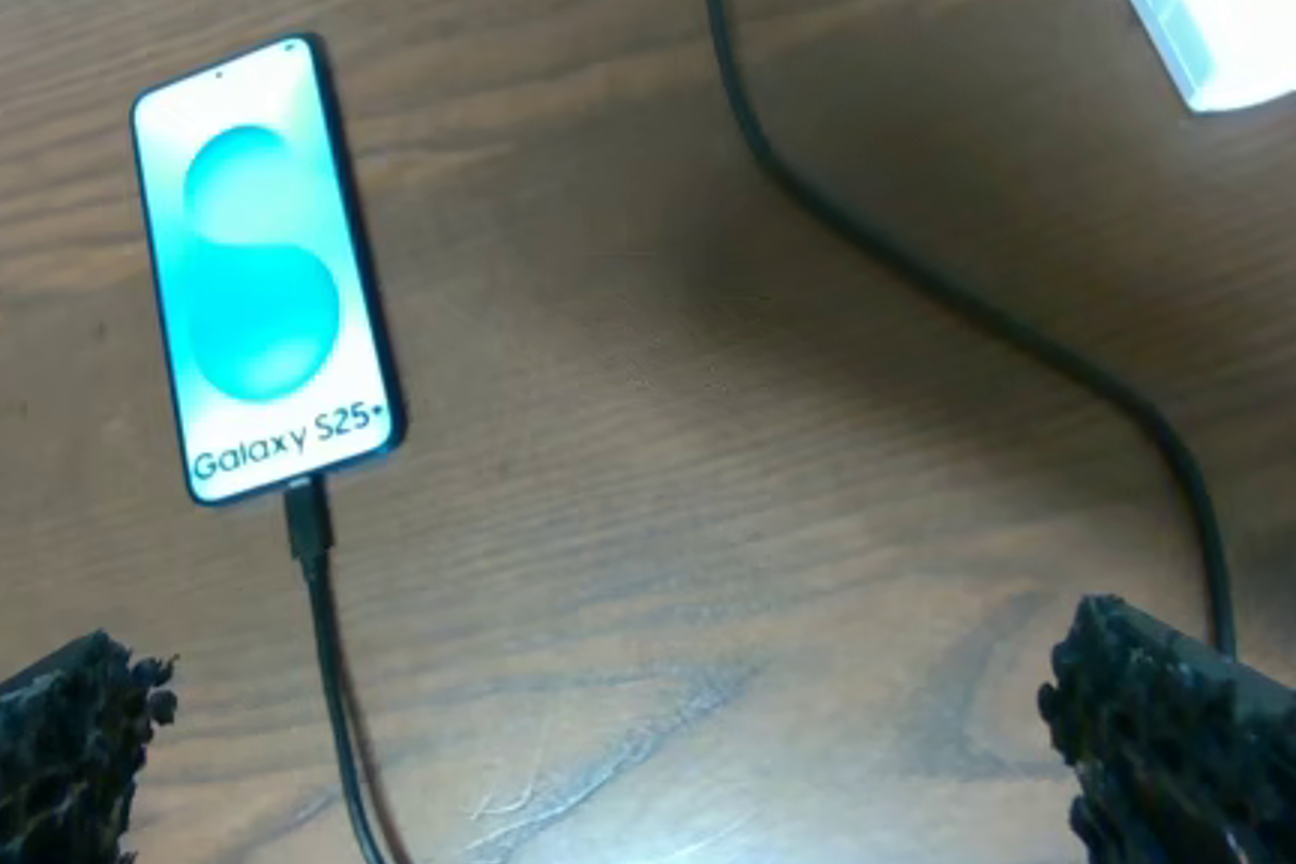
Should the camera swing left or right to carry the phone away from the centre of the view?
right
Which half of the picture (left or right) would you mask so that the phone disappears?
left
